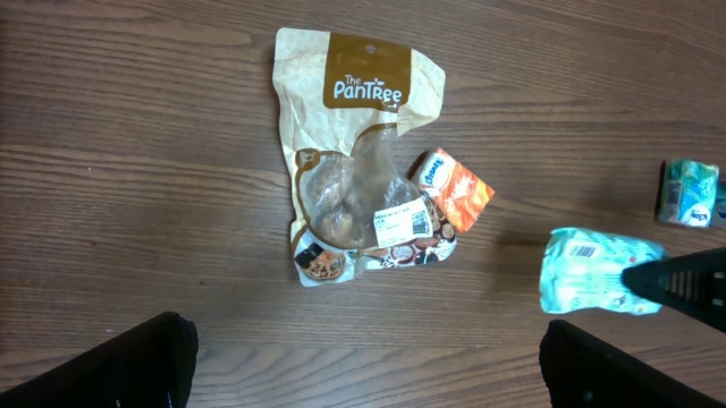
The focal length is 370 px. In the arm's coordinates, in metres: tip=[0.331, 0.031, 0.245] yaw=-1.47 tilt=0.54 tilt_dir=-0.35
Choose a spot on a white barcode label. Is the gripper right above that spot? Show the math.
White barcode label: at (402, 222)
Spot straight below the gripper: (295, 249)
Offset right in the image ≈ 0.085 m
Offset up in the image ≈ 0.025 m
Image right, in the arm's axes = (cos(yaw), sin(yaw)) = (cos(-1.47), sin(-1.47)) = (0.101, -0.995)
Image up, in the arm's axes = (-sin(yaw), cos(yaw)) = (0.995, 0.101)
Move = offset right × image right + offset up × image up = 0.085 × (0.101, -0.995) + 0.025 × (0.995, 0.101) = (0.033, -0.082) m
New position = tip + move = (0.331, 0.031) + (0.033, -0.082) = (0.364, -0.051) m
Distance to move = √(0.033² + (-0.082)²) = 0.088 m
Lined up (within 0.02 m)? 0.088 ≥ 0.02, so no
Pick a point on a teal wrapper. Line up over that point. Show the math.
Teal wrapper: at (588, 255)
Spot straight below the gripper: (295, 249)
Offset right in the image ≈ 0.237 m
Offset up in the image ≈ -0.002 m
Image right, in the arm's axes = (cos(yaw), sin(yaw)) = (cos(-1.47), sin(-1.47)) = (0.101, -0.995)
Image up, in the arm's axes = (-sin(yaw), cos(yaw)) = (0.995, 0.101)
Move = offset right × image right + offset up × image up = 0.237 × (0.101, -0.995) + (-0.002) × (0.995, 0.101) = (0.022, -0.236) m
New position = tip + move = (0.331, 0.031) + (0.022, -0.236) = (0.353, -0.205) m
Distance to move = √(0.022² + (-0.236)²) = 0.237 m
Lined up to begin with (within 0.02 m)? 0.237 ≥ 0.02, so no
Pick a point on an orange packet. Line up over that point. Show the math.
Orange packet: at (459, 193)
Spot straight below the gripper: (295, 249)
Offset right in the image ≈ 0.152 m
Offset up in the image ≈ 0.052 m
Image right, in the arm's axes = (cos(yaw), sin(yaw)) = (cos(-1.47), sin(-1.47)) = (0.101, -0.995)
Image up, in the arm's axes = (-sin(yaw), cos(yaw)) = (0.995, 0.101)
Move = offset right × image right + offset up × image up = 0.152 × (0.101, -0.995) + 0.052 × (0.995, 0.101) = (0.067, -0.146) m
New position = tip + move = (0.331, 0.031) + (0.067, -0.146) = (0.398, -0.115) m
Distance to move = √(0.067² + (-0.146)²) = 0.161 m
Lined up to begin with (within 0.02 m)? 0.161 ≥ 0.02, so no
